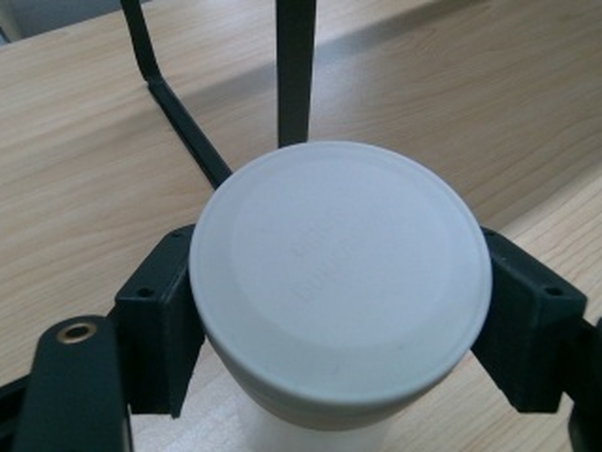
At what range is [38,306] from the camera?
319 millimetres

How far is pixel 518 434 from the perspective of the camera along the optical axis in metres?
0.275

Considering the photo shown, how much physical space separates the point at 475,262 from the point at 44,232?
15.12 inches

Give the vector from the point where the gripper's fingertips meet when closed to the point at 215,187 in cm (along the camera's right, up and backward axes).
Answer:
(-8.6, 4.4, -27.1)

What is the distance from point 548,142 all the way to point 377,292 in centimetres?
44.9

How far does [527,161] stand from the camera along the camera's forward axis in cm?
42.4

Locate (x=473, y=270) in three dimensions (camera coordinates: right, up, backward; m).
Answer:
(0.034, -0.009, -0.083)

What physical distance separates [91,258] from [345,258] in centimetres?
32.5

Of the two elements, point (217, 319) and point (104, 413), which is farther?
point (217, 319)

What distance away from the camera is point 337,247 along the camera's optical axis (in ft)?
0.277

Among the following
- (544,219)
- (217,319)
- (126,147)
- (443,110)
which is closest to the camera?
(217,319)

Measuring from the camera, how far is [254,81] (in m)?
0.492

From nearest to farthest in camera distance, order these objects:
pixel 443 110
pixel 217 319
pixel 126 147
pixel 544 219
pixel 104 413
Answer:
pixel 104 413 → pixel 217 319 → pixel 544 219 → pixel 126 147 → pixel 443 110

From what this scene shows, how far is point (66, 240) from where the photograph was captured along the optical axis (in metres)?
0.355

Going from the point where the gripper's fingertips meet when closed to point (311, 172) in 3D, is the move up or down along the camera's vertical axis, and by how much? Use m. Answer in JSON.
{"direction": "up", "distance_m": 0.020}

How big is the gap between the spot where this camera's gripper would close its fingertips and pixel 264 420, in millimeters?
203

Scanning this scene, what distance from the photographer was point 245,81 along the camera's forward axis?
1.614 feet

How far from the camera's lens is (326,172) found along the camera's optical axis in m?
0.095

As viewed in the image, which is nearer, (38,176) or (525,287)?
(525,287)

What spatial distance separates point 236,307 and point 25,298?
0.328 m

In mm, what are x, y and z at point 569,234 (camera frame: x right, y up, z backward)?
(239, -8, -372)

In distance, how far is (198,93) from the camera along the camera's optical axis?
478 millimetres

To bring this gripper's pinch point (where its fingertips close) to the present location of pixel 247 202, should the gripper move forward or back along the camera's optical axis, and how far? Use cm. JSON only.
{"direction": "back", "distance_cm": 2.4}

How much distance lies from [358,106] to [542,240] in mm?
232

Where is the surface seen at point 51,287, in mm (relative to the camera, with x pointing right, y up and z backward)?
(-207, -51, -329)

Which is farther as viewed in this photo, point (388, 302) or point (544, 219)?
point (544, 219)

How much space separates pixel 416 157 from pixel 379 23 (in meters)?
0.257
